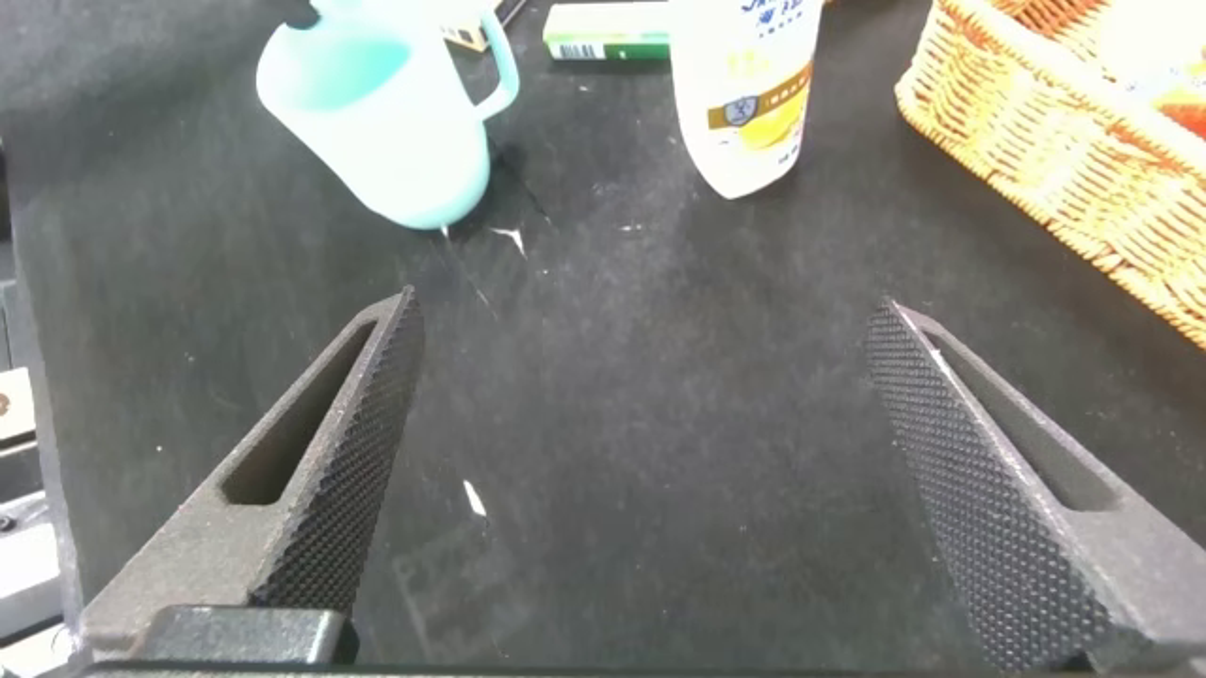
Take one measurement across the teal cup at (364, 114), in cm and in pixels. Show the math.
Actual size ≈ 10.6 cm
Edge pixels: (272, 114), (496, 114)
Size in the image = 496 − 272 = 224 px
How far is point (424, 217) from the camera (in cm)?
31.4
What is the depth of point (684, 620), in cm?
23.1
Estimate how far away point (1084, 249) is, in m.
0.251
